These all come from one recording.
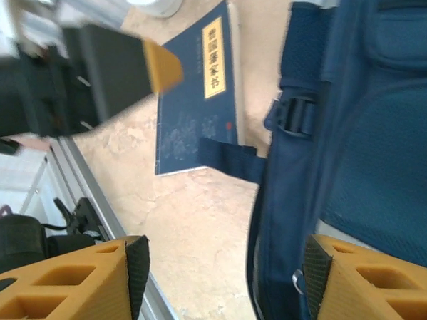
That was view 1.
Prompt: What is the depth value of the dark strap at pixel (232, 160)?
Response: 245 millimetres.

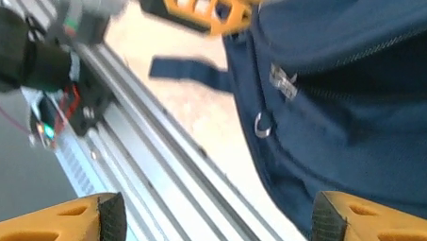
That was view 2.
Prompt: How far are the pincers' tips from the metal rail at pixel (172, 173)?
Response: 288 millimetres.

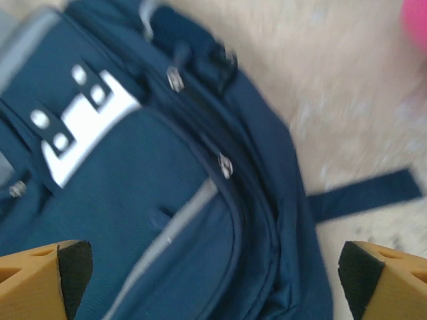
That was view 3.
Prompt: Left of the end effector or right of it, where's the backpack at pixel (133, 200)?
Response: Left.

